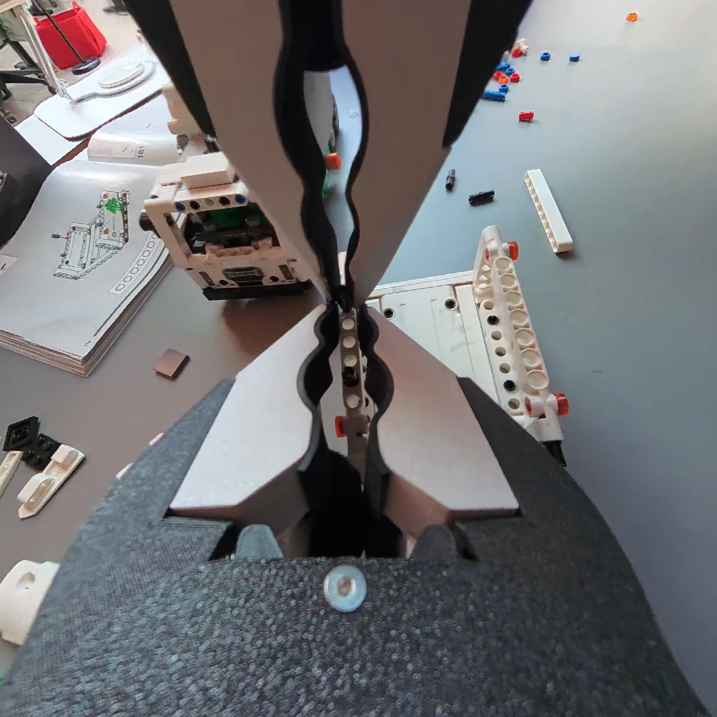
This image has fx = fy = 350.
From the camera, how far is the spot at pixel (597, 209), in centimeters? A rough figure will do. About 21 centimeters.
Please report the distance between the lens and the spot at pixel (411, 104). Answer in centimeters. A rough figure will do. About 8 centimeters.
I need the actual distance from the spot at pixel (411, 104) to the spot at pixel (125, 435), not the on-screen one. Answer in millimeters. About 209 millimeters.
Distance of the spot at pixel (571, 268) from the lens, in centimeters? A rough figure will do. About 20 centimeters.
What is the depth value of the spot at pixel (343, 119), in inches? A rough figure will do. About 12 inches.
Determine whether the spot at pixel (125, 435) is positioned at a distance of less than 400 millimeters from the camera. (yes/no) Yes.
